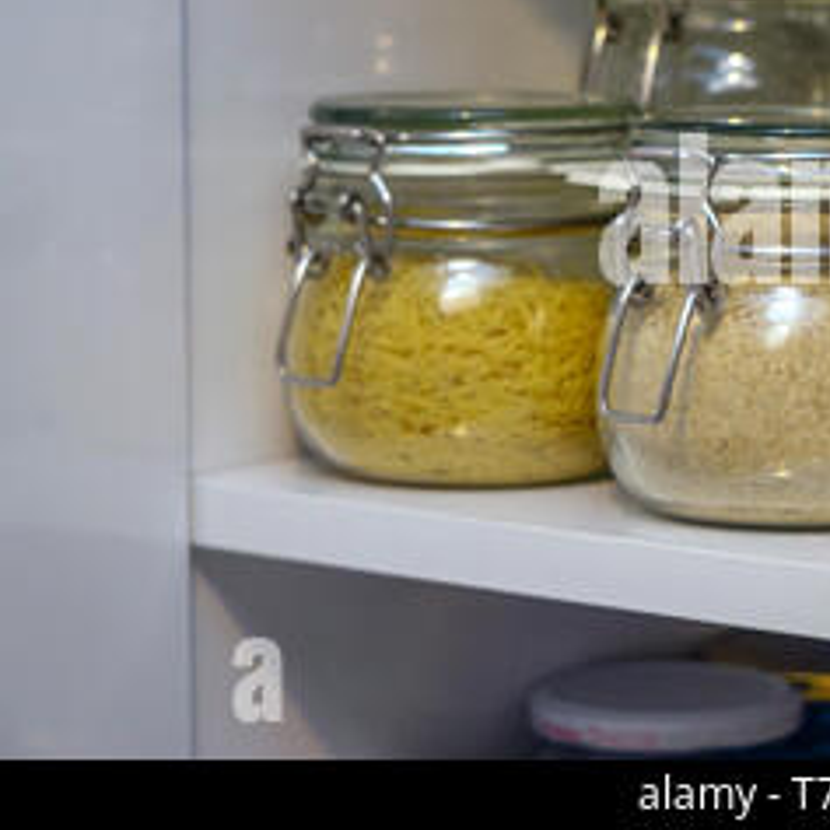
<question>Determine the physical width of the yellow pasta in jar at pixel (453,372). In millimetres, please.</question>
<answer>89 mm.</answer>
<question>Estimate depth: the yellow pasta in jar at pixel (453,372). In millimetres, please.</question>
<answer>1161 mm.</answer>
